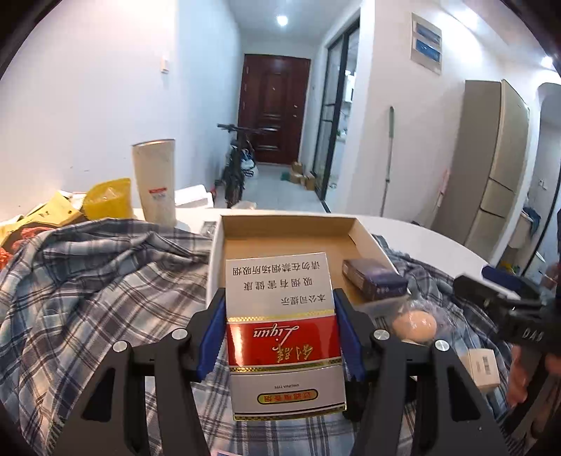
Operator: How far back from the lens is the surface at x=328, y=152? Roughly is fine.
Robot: The camera is 2.4 m from the surface at x=328, y=152.
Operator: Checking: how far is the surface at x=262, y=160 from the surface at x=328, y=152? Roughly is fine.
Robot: About 1.9 m apart.
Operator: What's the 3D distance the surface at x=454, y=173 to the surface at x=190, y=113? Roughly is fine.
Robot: About 2.2 m, straight-line.
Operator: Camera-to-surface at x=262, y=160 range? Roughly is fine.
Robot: Its depth is about 3.9 m.
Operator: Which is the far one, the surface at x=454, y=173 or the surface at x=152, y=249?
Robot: The surface at x=454, y=173 sits farther back.
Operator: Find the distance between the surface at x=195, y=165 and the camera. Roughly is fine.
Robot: Around 1.8 m.
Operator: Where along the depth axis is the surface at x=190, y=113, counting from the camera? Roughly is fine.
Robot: About 1.4 m from the camera.
